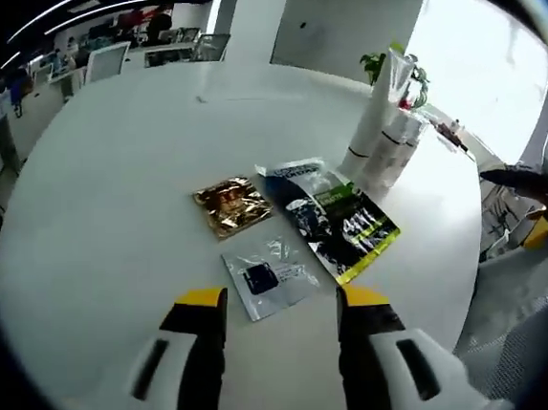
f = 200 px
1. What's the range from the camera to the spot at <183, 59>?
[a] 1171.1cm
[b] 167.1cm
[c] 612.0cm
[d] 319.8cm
b
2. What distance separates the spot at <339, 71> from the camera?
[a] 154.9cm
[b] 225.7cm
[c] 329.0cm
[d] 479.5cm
b
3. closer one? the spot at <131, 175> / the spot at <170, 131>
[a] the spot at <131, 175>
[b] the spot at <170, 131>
a
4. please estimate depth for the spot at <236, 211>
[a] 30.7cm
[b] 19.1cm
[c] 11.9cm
b
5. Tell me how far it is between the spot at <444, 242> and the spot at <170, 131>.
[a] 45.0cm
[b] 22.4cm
a
